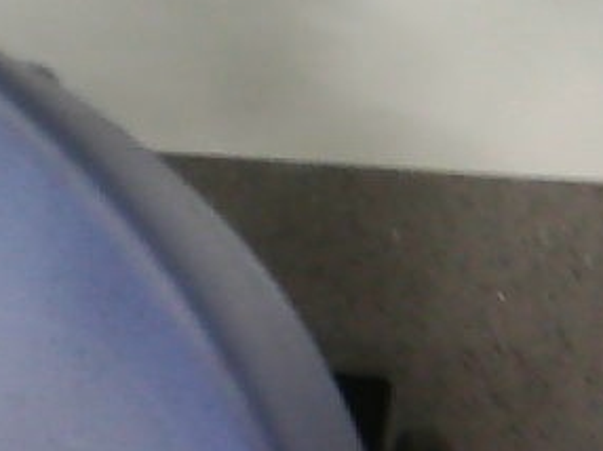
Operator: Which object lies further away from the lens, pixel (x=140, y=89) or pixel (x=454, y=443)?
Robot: pixel (x=140, y=89)
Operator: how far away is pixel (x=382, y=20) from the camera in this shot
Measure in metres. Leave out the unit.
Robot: 0.402
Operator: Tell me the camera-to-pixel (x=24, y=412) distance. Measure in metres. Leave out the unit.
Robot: 0.154
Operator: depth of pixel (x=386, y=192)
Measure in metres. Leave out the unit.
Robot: 0.471
